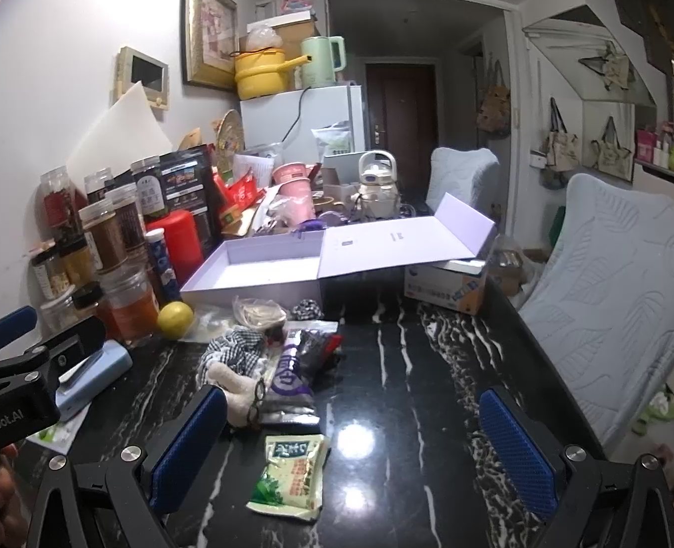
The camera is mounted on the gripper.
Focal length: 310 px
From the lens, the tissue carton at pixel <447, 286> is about 41 centimetres away.
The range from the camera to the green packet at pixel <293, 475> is 21 centimetres.
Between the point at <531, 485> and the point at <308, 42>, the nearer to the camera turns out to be the point at <531, 485>.
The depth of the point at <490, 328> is 37 centimetres.
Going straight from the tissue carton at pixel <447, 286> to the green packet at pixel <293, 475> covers 32 centimetres.
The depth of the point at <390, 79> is 340 centimetres.
